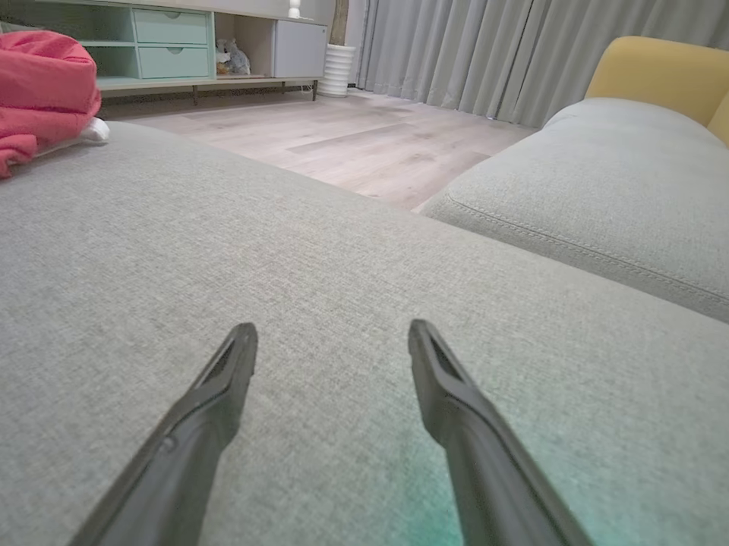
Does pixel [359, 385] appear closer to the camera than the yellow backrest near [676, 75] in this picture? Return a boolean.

true

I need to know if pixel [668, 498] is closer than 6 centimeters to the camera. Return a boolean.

false

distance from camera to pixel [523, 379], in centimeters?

13.7 centimeters

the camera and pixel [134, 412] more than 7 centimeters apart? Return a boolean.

true

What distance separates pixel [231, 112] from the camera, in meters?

2.192 meters

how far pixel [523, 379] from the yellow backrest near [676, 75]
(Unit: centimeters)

265.6 centimeters

